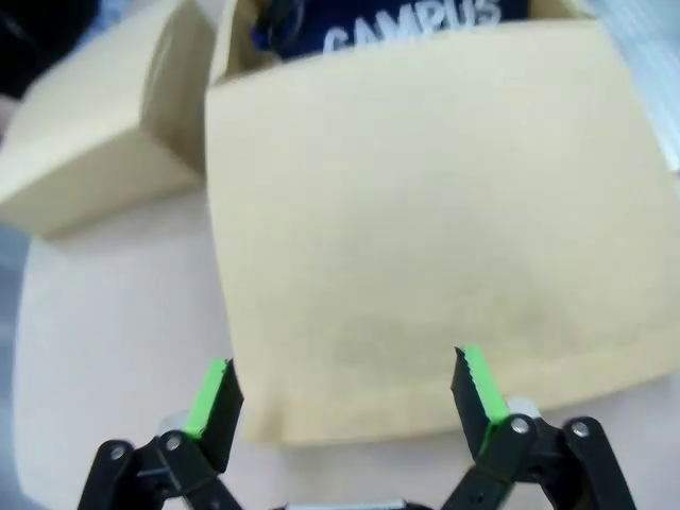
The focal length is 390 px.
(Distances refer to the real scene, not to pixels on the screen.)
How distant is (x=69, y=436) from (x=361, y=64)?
36.3 centimetres

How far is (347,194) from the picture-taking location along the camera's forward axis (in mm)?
177

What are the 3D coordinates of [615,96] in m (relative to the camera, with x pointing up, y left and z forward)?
(0.087, -0.146, 0.153)

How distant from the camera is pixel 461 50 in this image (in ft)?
0.577

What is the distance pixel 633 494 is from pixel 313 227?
244 millimetres

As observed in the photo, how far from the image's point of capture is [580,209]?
0.150 meters

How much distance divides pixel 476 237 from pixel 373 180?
0.054 meters

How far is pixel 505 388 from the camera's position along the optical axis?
0.145 m

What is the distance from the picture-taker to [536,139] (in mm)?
160

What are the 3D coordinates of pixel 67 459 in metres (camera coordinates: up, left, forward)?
(-0.176, 0.240, 0.246)

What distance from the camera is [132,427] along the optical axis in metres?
0.240

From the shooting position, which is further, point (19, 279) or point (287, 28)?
point (19, 279)

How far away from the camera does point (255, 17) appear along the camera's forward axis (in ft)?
0.831

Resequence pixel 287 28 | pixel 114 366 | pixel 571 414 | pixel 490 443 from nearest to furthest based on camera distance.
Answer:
pixel 490 443, pixel 571 414, pixel 287 28, pixel 114 366

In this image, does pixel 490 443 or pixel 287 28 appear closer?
pixel 490 443

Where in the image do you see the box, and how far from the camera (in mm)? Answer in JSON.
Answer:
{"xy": [425, 244], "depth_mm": 164}

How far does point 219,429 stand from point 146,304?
7.64 inches

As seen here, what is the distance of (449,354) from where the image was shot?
154mm
